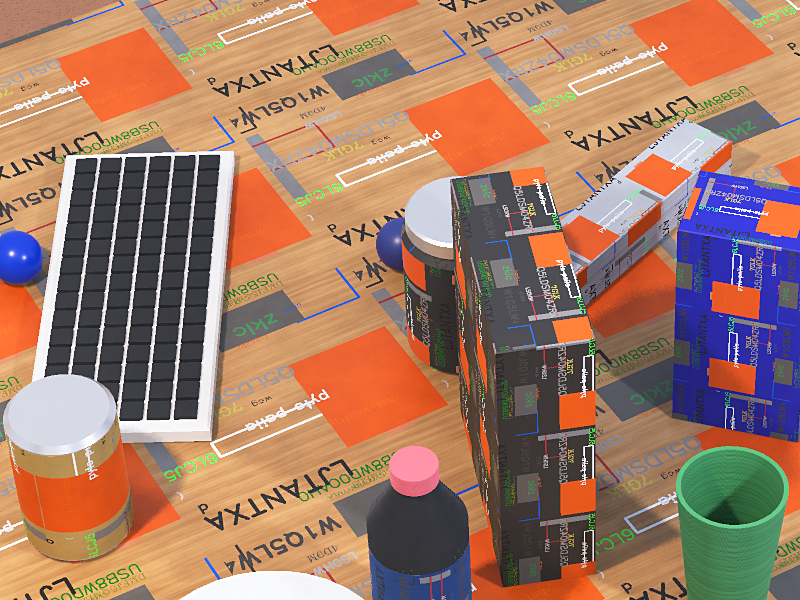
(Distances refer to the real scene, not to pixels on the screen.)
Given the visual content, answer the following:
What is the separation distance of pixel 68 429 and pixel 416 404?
10.83 inches

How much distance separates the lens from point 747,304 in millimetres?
1843

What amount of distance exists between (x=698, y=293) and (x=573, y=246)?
18.4 cm

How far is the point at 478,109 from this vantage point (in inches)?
86.45

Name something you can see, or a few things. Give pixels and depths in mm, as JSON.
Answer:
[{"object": "bottle", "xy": [418, 534], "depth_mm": 1700}, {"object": "keyboard", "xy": [141, 286], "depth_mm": 2038}]

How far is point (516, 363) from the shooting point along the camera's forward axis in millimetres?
1694

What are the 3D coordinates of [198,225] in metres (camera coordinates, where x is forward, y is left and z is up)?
(2.085, 0.151, 0.056)

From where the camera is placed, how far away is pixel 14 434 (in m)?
1.804

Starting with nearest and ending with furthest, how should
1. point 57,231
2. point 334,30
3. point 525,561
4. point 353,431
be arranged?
point 525,561 < point 353,431 < point 57,231 < point 334,30

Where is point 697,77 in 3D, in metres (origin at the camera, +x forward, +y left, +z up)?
(2.212, -0.236, 0.176)

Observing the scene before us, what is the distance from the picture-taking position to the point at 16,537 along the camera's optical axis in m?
1.886

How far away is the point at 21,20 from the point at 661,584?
1850 mm

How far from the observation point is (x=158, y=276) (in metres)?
2.050

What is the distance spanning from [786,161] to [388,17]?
0.365m

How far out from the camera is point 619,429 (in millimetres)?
1933

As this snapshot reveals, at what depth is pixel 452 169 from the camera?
7.035ft

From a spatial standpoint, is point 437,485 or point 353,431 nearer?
point 437,485

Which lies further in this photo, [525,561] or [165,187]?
[165,187]
